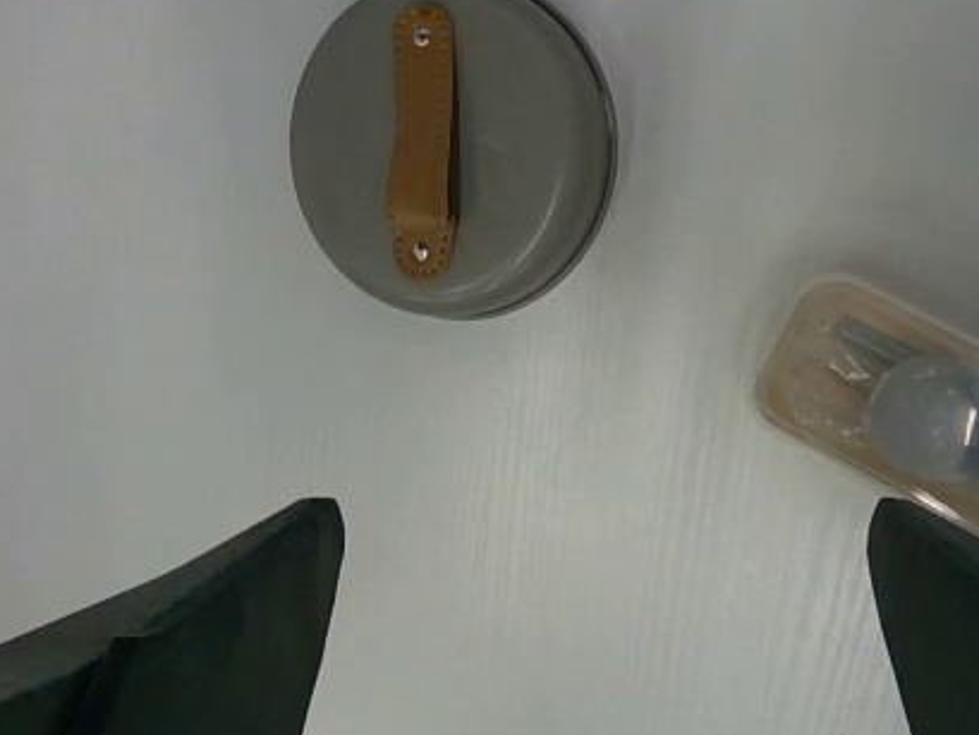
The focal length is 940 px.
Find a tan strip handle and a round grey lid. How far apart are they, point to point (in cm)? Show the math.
Tan strip handle: pixel (420, 207), depth ≈ 28.1 cm
Round grey lid: pixel (532, 183), depth ≈ 28.1 cm
Offset across the image ≈ 3.4 cm
Depth offset = 28.1 - 28.1 = 0.0 cm
Total distance = √(offset across the image² + depth offset²) = √(3.4² + 0.0²) = 3.4 cm
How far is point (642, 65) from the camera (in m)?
0.288
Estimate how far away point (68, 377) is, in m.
0.376
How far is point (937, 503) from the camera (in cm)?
27.2
